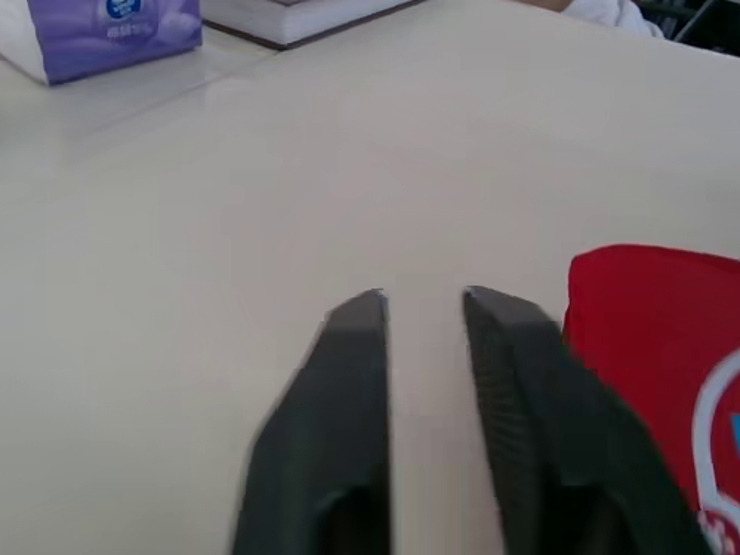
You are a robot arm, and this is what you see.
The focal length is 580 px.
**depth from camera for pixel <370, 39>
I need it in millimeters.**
469

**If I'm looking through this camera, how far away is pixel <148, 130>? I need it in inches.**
12.5

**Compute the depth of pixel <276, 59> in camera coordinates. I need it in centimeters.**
41.7

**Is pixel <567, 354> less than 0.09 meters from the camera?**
Yes

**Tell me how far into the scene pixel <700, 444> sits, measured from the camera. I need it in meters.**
0.152

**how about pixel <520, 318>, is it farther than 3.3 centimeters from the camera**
Yes

